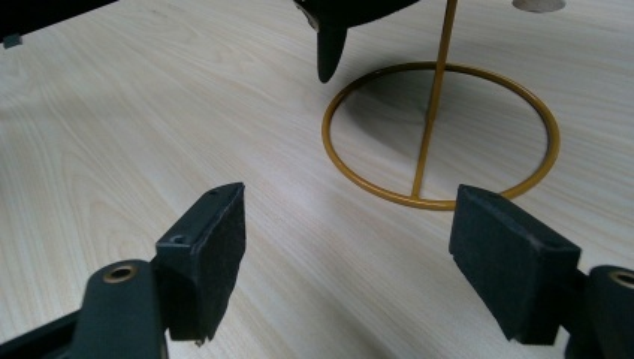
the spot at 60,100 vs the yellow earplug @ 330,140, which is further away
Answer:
I can't answer that: there isn't a yellow earplug in the photo.
Give a pixel on an upright post, and its distance along the optical axis in millimeters.
Answer:
432,112, 232 mm
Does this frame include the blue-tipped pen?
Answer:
No
From this vantage point, how far off is the spot at 50,47 in millimeters?
Answer:
444 mm
Work out how far the spot at 579,319 is from the spot at 135,244. [millimeters]
Answer:
214 mm
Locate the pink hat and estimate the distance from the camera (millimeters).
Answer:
I can't tell, because I don't see any pink hat.
